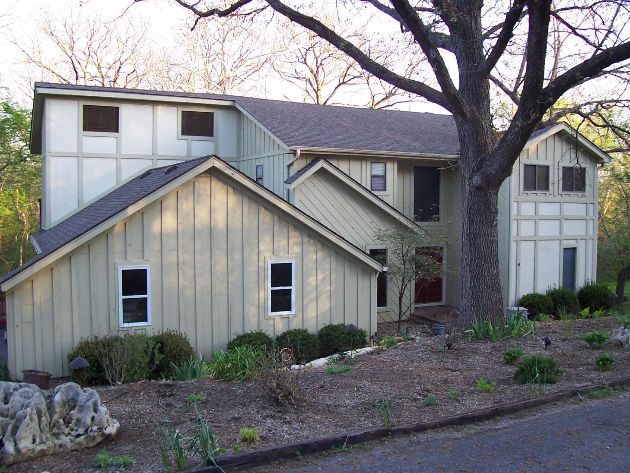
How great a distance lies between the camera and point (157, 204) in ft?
39.5

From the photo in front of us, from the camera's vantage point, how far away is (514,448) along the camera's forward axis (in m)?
5.86

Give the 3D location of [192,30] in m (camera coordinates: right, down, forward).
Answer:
(-2.79, -4.72, 12.97)

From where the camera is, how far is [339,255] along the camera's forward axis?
14.0 m

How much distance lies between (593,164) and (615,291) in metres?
7.32

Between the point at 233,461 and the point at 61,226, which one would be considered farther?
the point at 61,226

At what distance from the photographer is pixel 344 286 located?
1413cm

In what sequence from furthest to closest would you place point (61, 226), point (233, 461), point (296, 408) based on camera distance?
point (61, 226) → point (296, 408) → point (233, 461)

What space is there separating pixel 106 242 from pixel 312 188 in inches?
254

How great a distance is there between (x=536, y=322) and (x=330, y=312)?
15.9 feet

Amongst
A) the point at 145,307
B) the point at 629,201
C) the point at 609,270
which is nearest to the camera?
the point at 145,307

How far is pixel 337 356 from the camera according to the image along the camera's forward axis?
1008 cm

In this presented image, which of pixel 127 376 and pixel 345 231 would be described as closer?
pixel 127 376

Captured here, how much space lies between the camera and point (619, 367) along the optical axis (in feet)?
28.5

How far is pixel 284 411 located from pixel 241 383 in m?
1.63

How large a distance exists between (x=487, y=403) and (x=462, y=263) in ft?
15.6

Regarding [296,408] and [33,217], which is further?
[33,217]

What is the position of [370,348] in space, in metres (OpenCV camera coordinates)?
(1.07, 2.15, 10.86)

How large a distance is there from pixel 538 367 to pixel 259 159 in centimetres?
1217

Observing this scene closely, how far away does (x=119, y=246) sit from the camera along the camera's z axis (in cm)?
1176

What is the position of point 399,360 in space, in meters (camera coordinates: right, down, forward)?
(1.39, 2.04, 9.36)

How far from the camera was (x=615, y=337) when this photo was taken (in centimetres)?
1004

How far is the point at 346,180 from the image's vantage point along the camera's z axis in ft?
53.7
